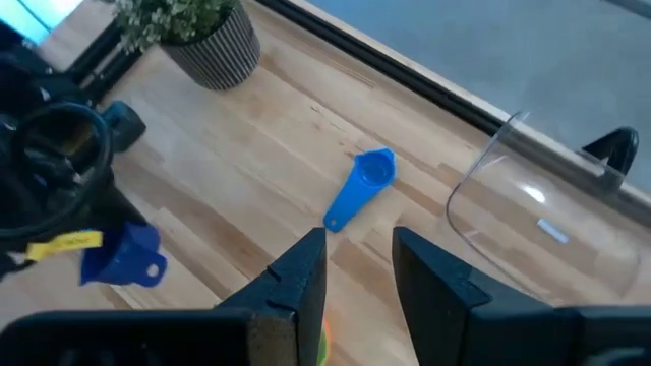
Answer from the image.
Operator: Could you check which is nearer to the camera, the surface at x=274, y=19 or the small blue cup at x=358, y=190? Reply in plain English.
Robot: It's the small blue cup at x=358, y=190.
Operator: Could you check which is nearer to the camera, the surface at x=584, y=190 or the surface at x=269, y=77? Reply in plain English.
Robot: It's the surface at x=584, y=190.
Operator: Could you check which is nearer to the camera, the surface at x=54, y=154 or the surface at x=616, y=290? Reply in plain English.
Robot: It's the surface at x=54, y=154.
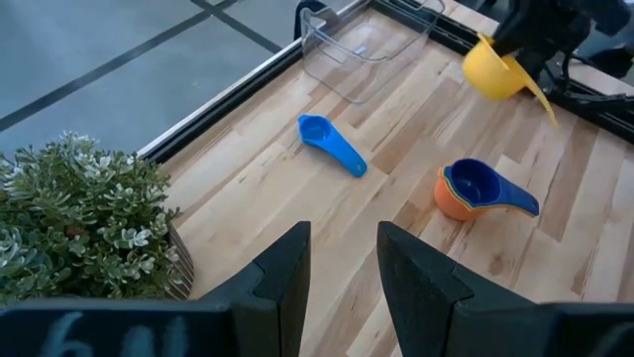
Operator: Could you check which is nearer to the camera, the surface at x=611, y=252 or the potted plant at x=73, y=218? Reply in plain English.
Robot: It's the potted plant at x=73, y=218.
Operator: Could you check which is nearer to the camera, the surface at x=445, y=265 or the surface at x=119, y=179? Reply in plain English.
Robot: It's the surface at x=445, y=265.
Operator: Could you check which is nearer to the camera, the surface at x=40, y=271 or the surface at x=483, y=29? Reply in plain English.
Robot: It's the surface at x=40, y=271.
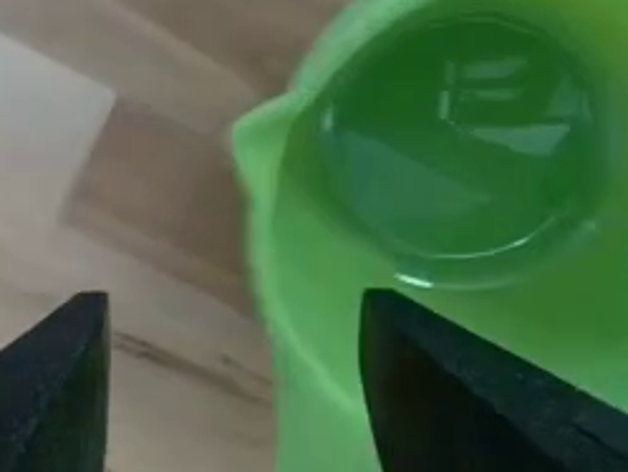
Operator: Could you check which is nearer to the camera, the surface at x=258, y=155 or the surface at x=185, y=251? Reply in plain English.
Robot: It's the surface at x=258, y=155.
